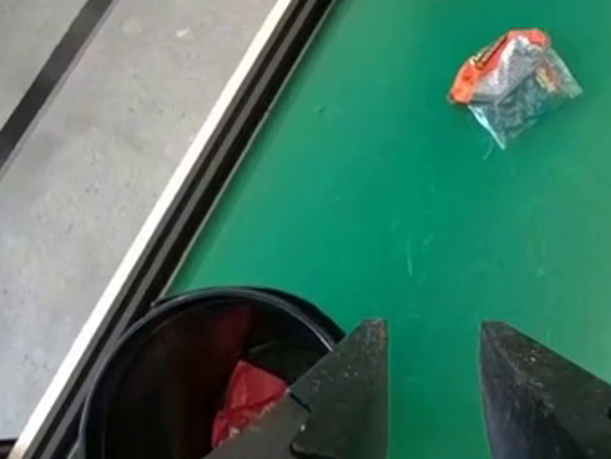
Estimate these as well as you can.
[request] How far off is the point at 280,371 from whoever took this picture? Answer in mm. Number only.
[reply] 394
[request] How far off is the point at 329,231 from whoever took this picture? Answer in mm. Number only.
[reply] 419
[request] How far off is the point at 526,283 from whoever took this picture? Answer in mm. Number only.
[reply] 368
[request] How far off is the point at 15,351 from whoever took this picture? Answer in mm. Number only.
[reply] 1471
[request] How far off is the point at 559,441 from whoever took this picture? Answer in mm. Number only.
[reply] 66
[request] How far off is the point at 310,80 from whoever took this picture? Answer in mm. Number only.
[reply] 452
